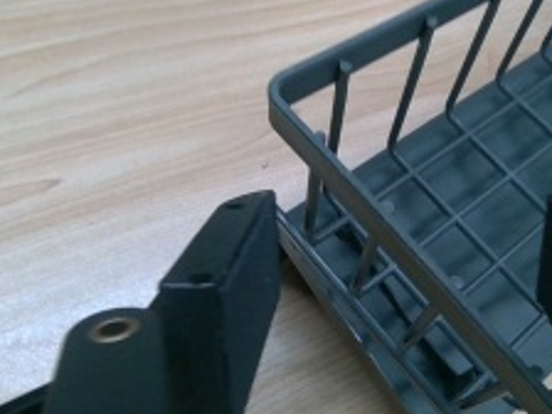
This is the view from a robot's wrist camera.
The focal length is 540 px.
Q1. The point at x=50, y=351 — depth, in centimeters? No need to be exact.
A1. 19 cm, roughly.

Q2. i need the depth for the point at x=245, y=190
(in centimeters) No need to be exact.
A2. Maybe 22 cm.

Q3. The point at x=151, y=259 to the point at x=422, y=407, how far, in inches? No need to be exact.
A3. About 4 in apart.

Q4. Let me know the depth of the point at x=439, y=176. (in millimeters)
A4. About 215 mm.

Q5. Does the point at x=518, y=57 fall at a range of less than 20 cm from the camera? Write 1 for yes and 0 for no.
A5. 0

